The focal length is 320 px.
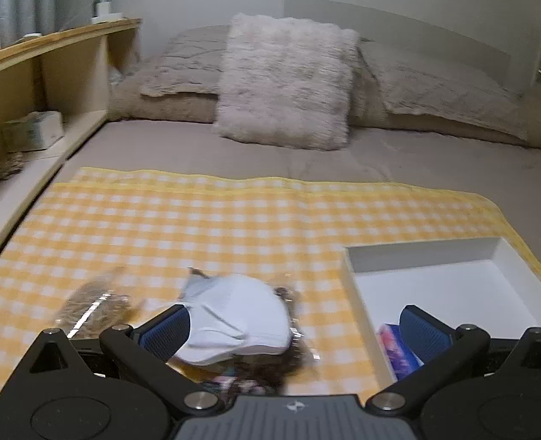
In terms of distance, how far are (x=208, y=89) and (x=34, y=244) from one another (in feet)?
2.066

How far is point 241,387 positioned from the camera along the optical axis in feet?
0.841

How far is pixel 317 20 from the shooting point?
1078 millimetres

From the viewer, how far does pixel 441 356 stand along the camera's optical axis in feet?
0.230

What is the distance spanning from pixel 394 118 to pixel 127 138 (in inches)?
32.21

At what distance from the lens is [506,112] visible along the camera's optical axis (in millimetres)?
955

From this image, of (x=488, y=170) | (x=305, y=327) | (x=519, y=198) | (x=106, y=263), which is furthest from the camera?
(x=488, y=170)

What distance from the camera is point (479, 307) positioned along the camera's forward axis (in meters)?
0.395

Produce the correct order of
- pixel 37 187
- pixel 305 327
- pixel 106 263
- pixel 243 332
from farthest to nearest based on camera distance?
pixel 37 187
pixel 106 263
pixel 305 327
pixel 243 332

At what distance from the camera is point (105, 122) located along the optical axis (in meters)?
0.870

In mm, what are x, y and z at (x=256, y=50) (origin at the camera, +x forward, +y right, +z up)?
(753, -45, 445)

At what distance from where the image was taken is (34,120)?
0.608 meters

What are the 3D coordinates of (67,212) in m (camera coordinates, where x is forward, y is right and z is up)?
(0.497, -0.372, 0.018)

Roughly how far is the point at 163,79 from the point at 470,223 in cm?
88.3

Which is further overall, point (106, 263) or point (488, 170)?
point (488, 170)

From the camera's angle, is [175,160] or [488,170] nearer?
[175,160]

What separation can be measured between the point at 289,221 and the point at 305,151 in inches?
11.87

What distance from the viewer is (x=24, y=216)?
1.564 feet

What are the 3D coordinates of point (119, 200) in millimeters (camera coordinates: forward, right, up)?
(547, -283, 38)

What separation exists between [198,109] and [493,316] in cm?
88.0

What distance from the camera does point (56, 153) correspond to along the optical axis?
0.634 meters

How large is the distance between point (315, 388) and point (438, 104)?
3.280 ft

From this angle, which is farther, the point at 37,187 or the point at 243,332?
the point at 37,187
